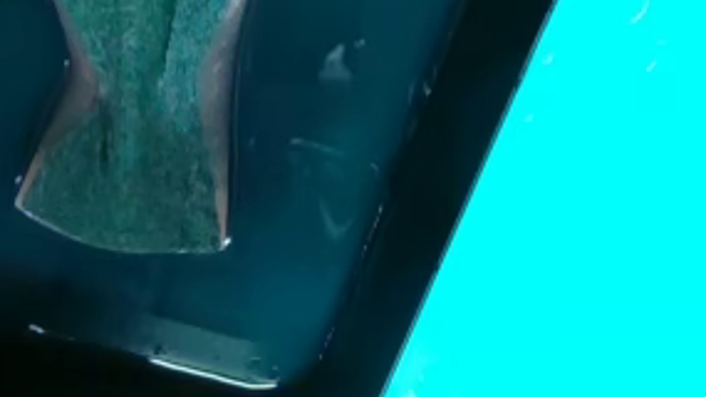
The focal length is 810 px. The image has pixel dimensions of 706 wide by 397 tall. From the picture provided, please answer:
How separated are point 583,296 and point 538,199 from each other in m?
0.036

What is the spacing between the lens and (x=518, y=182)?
0.236 m

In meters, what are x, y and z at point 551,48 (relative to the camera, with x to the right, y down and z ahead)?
(0.052, -0.040, 0.222)

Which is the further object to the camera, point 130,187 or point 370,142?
point 370,142

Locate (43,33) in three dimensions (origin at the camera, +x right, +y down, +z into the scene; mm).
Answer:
(-80, -42, 198)

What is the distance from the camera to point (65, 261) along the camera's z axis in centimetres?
22.3

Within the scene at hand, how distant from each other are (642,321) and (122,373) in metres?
0.159

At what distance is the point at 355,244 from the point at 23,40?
4.21 inches

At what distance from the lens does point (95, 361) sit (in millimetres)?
234

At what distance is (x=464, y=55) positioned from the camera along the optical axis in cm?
21.1

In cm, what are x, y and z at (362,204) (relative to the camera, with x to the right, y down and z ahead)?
(0.2, 0.2, 23.0)

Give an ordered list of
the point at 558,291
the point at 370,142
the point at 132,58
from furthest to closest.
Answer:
1. the point at 558,291
2. the point at 370,142
3. the point at 132,58

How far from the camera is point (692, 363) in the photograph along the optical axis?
26.9cm

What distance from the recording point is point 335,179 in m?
0.225

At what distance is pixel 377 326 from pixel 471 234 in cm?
4.0

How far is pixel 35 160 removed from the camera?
0.636 feet

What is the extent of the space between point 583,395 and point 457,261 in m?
0.066

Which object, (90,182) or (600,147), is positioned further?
(600,147)

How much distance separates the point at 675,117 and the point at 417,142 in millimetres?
73

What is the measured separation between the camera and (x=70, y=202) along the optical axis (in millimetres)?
192

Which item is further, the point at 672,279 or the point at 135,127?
the point at 672,279

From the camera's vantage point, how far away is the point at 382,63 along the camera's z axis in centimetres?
21.5

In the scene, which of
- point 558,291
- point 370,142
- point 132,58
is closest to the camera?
point 132,58
